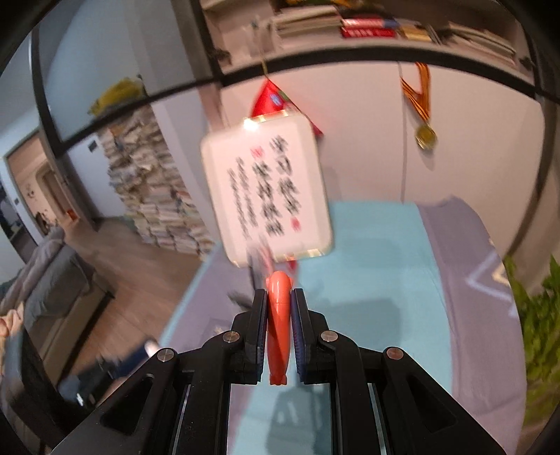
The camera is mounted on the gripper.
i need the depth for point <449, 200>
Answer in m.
0.397 meters

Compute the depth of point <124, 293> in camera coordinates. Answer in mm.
1165 millimeters

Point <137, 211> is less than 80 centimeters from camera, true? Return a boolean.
False

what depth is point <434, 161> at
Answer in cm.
45.3 centimeters

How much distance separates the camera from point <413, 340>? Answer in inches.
8.4 inches

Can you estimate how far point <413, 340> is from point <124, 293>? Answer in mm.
1568 millimeters

